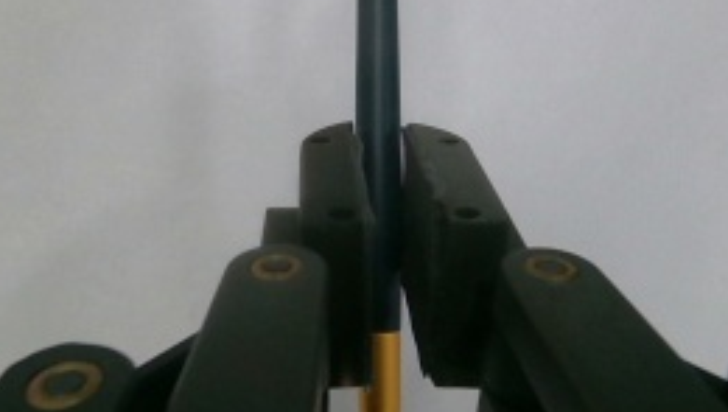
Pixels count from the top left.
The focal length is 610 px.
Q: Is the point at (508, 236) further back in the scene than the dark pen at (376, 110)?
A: No.
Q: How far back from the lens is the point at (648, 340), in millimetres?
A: Roughly 65 mm.
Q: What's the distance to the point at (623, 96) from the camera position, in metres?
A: Roughly 0.168 m.
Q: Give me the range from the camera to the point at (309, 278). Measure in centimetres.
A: Roughly 7.5 cm.
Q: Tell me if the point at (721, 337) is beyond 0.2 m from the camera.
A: No.
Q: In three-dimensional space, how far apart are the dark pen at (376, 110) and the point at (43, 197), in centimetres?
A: Roughly 8.5 cm.
